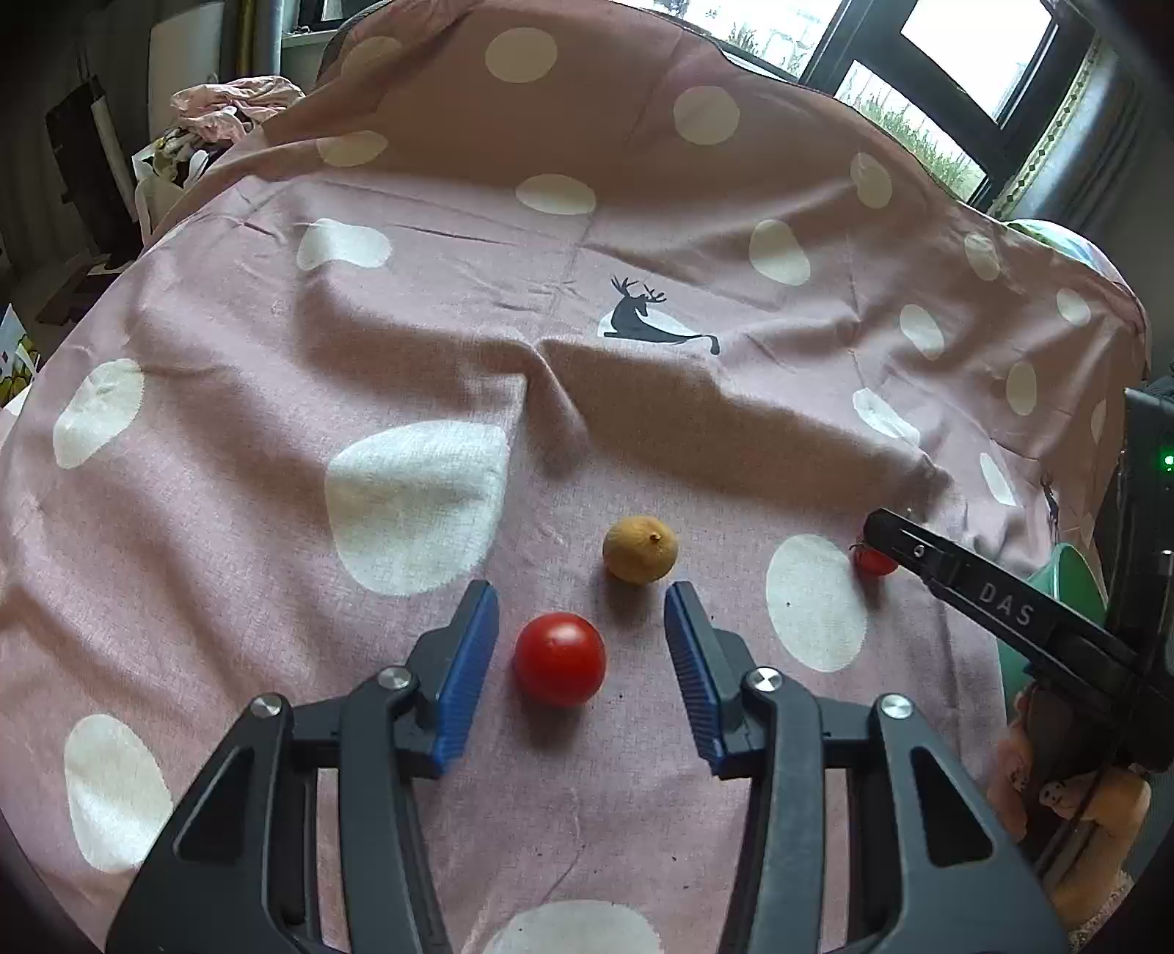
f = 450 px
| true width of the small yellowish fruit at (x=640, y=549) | 2.7 cm |
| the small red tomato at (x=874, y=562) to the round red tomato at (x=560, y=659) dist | 17.2 cm |
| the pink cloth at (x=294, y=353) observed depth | 17.5 cm |
